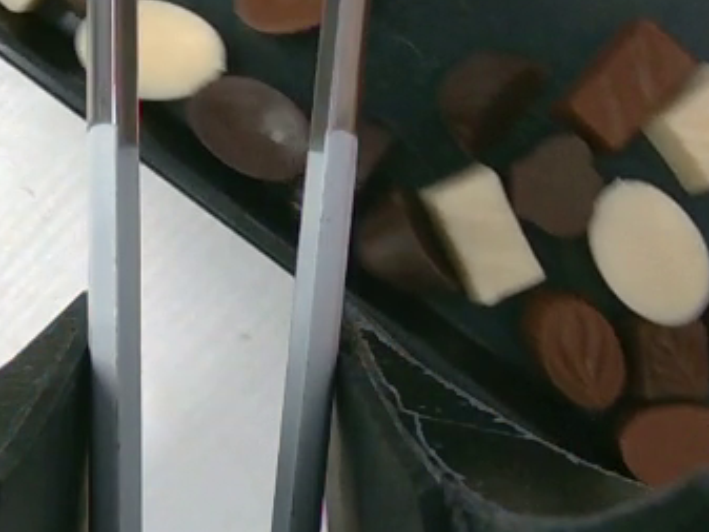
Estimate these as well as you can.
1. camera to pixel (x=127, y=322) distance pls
Looking through the camera, pixel (x=127, y=322) is about 11.1 centimeters away.
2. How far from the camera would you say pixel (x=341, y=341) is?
Measured from the camera, pixel (x=341, y=341) is 11.7 centimeters away.
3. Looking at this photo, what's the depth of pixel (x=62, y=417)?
In this image, the depth of pixel (x=62, y=417) is roughly 9.3 centimeters.
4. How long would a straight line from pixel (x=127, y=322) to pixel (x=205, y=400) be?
The actual distance between pixel (x=127, y=322) and pixel (x=205, y=400) is close to 16.0 centimeters.
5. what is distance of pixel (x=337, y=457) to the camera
Measured from the camera, pixel (x=337, y=457) is 11.2 centimeters away.
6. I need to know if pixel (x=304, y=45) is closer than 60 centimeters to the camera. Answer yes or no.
yes
